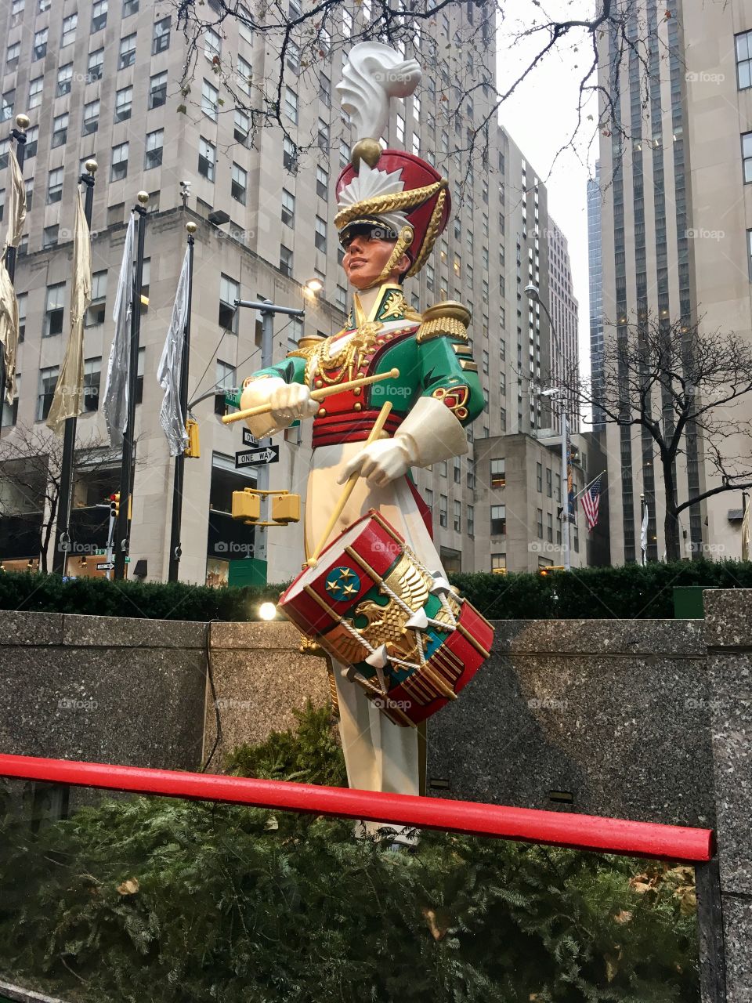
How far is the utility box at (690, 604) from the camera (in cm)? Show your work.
Edges: (688, 586), (688, 619)
Real size ≈ 22.4 cm
Size in pixels = 619 - 586 = 33 px
Focal length ≈ 800 px
Depth = focal length * real size / size in pixels = 800 * 22.4 / 33 = 543.0 cm
